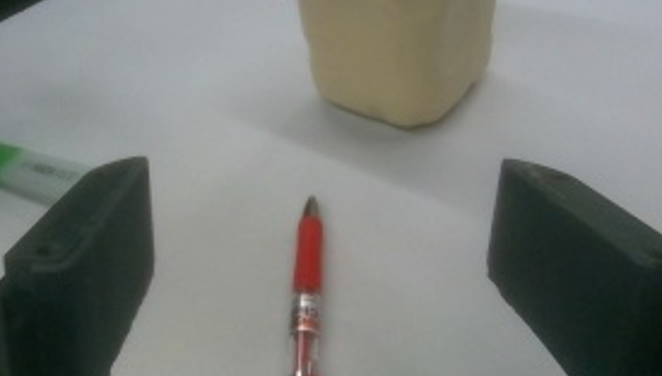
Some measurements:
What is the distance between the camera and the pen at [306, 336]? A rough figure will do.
20 centimeters from the camera.
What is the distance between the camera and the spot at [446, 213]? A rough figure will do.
25 centimeters from the camera.
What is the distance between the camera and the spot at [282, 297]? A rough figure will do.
22 centimeters from the camera.
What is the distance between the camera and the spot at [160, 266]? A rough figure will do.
24 centimeters from the camera.
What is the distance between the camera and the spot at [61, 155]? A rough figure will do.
31 centimeters from the camera.
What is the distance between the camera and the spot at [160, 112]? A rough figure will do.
33 centimeters from the camera.
